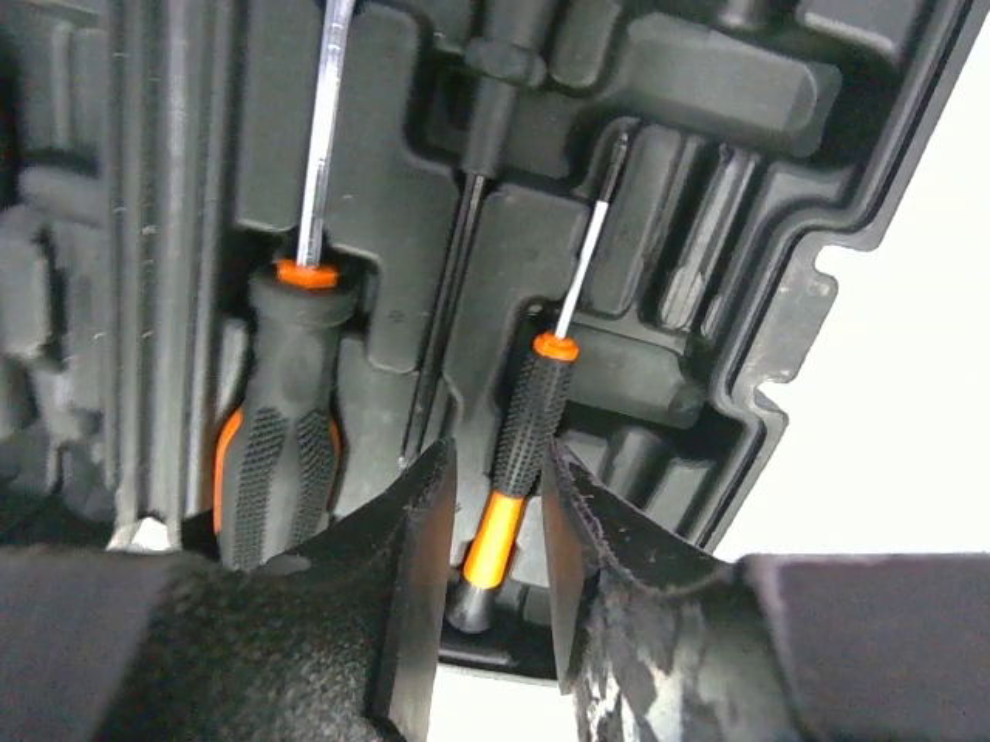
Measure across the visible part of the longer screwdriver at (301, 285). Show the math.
True size: about 2.3 cm
Opposite edges: (253, 276), (355, 296)
Size in the image = sqrt((355 - 253)^2 + (296 - 276)^2) = 104 px
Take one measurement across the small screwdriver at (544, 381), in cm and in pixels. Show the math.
True size: about 1.2 cm
Opposite edges: (521, 374), (567, 388)
Size in the image = sqrt((567 - 521)^2 + (388 - 374)^2) = 48 px
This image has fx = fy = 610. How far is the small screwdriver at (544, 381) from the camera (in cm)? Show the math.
Depth = focal length * true size / size in the image = 610 * 1.2 / 48 = 15.2 cm
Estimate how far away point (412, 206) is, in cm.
13.6
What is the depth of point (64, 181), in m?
0.141
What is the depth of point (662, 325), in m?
0.145
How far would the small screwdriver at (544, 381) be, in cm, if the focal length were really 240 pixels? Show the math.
Depth = focal length * true size / size in the image = 240 * 1.2 / 48 = 6.0 cm
